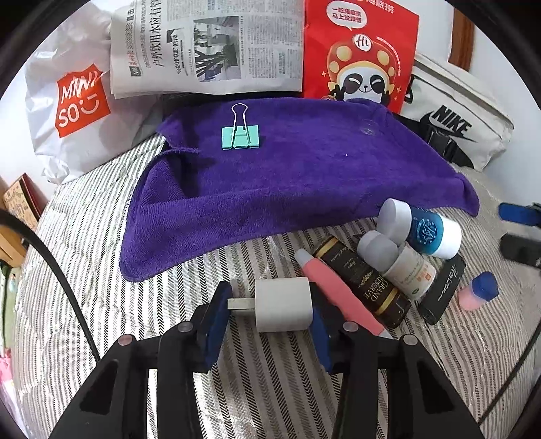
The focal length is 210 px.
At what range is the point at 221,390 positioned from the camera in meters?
0.09

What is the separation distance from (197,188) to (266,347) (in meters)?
0.14

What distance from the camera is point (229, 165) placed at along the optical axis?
0.20m

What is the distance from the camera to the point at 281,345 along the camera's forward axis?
0.348 ft

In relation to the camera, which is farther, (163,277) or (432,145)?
(432,145)

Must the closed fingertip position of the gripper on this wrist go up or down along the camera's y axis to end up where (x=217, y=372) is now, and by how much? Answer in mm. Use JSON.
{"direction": "down", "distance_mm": 43}

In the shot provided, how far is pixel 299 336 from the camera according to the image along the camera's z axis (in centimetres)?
10.9

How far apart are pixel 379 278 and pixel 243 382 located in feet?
0.34

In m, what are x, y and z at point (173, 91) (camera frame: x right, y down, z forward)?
(-0.104, -0.160, 0.173)

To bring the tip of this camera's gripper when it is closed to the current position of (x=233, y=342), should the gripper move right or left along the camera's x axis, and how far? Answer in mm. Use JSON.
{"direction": "left", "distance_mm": 19}

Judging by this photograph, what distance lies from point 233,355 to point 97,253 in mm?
146

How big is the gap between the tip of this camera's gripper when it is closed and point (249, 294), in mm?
13

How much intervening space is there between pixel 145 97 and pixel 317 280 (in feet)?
1.01

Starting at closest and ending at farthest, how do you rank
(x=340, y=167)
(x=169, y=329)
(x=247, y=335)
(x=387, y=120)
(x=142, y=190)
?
(x=169, y=329) → (x=247, y=335) → (x=142, y=190) → (x=340, y=167) → (x=387, y=120)

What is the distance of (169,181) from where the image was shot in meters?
0.14

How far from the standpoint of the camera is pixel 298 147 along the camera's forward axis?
220mm

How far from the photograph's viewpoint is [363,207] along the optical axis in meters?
0.15

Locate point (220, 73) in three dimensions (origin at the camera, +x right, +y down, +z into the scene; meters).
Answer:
(-0.061, -0.212, 0.206)

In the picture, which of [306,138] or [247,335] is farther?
[306,138]

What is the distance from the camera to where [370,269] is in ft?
0.40

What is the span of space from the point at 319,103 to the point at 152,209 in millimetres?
278

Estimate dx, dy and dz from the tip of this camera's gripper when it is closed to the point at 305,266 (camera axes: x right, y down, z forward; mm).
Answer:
(24, -15, -3)

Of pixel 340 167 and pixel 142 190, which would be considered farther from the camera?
pixel 340 167

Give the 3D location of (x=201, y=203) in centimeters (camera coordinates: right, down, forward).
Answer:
(-4.0, -1.9, 12.0)

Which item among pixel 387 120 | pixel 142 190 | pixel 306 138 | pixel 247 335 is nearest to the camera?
pixel 247 335

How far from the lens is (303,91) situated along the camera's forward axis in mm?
263

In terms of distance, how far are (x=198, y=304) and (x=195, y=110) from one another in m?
0.24
